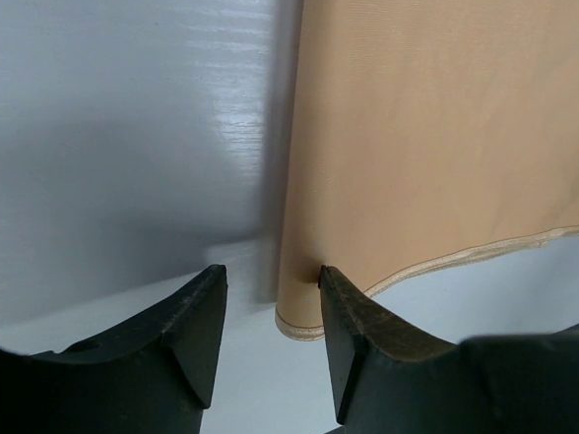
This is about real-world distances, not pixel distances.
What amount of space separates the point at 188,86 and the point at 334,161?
0.195ft

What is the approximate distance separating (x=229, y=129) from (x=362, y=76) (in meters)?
0.050

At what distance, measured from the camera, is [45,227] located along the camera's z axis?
117 mm

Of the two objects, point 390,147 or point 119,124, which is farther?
point 390,147

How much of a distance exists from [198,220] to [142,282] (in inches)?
1.27

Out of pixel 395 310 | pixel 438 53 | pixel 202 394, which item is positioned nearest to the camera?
pixel 202 394

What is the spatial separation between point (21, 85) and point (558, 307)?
18.33 inches

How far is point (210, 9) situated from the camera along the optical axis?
0.354ft

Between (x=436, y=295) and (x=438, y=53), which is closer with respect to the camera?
(x=438, y=53)

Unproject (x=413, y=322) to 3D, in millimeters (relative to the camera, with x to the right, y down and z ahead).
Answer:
(84, 72, 259)

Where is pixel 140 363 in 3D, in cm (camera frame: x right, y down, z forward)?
(-2.2, 2.1, 5.5)

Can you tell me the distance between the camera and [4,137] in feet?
0.330

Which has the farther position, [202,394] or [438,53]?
[438,53]

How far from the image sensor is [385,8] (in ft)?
0.421

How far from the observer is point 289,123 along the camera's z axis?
0.138m

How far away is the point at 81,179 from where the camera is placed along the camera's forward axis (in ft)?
0.377

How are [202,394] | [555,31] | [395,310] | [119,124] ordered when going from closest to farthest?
1. [202,394]
2. [119,124]
3. [555,31]
4. [395,310]

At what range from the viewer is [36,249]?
0.119 m

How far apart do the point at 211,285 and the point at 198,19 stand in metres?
0.077

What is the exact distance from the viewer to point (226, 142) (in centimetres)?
13.1

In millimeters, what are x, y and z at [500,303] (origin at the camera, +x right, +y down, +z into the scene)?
(173, 71, 312)

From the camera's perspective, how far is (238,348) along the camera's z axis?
0.188m

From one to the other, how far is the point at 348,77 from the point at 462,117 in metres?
0.069
